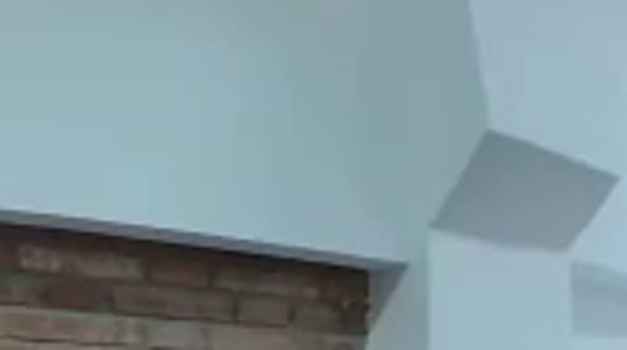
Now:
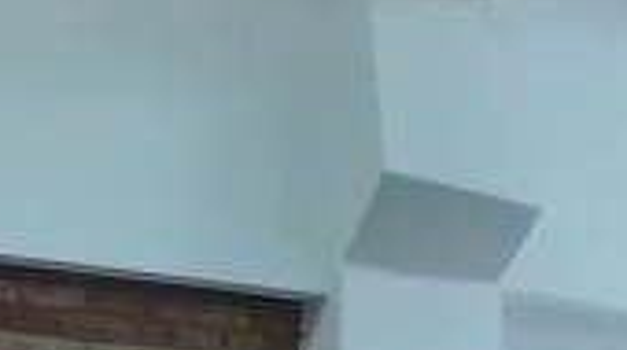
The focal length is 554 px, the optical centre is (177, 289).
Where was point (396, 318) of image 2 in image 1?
[479, 289]
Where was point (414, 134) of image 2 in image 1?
[509, 91]
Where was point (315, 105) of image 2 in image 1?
[386, 57]
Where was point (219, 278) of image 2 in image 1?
[300, 244]
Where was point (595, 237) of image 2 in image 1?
out of view
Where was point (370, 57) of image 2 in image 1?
[461, 7]
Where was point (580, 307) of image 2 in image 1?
[625, 279]
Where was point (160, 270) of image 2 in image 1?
[238, 235]
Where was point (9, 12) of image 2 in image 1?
out of view
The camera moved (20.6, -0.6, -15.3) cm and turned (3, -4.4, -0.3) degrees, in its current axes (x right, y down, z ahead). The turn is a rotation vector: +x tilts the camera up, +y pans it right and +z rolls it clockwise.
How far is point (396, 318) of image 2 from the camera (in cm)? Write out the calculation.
In image 1: (479, 289)
Lens distortion: too large to triangulate
Estimated depth ≈ 110.0 cm
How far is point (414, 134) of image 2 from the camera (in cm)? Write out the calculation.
In image 1: (509, 91)
Lens distortion: too large to triangulate
Estimated depth ≈ 99.9 cm
